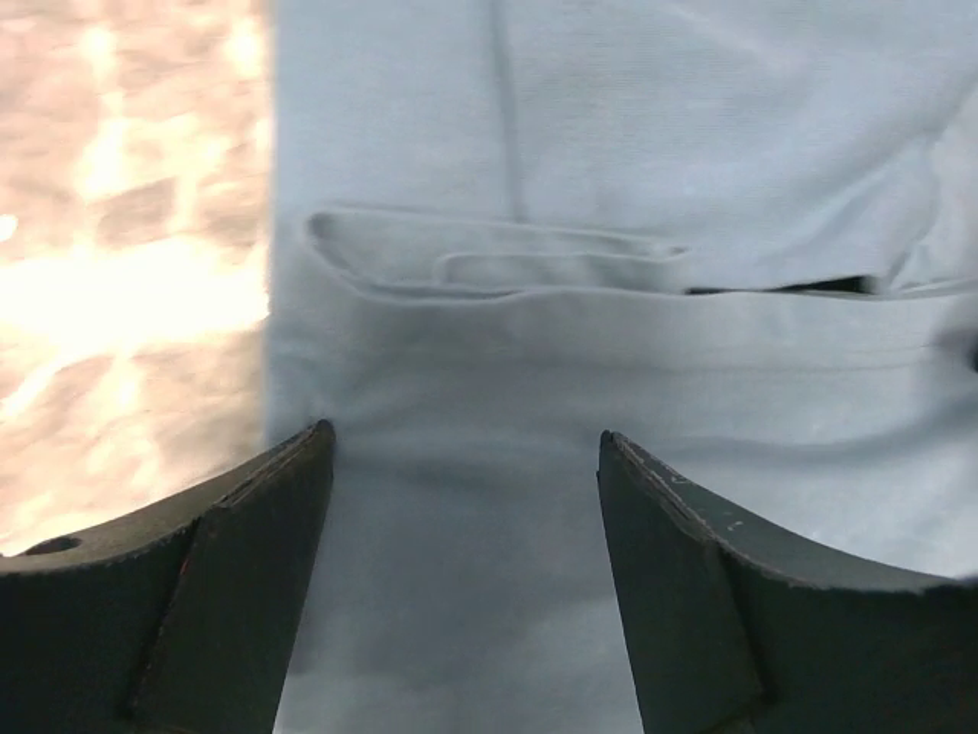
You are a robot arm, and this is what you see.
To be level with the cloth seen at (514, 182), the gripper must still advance 2.6 inches.
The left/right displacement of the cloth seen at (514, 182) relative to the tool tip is 0.5 inches right.
